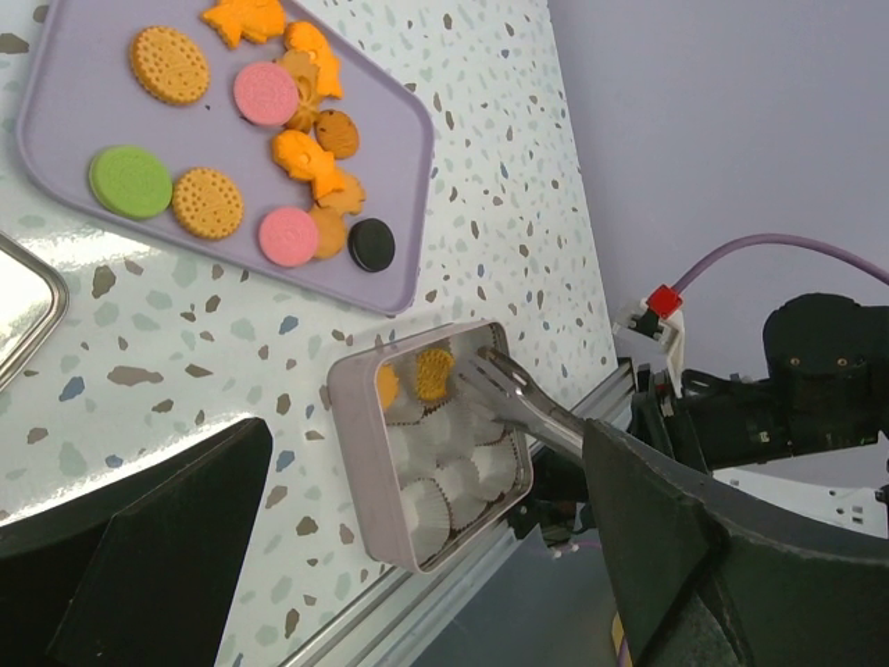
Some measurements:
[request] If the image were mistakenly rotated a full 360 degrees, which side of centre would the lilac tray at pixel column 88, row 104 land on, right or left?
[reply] Left.
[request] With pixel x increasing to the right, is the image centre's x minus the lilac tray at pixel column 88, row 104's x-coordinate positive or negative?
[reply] Positive.
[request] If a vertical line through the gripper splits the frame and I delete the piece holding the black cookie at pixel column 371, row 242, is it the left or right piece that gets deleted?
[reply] Left.
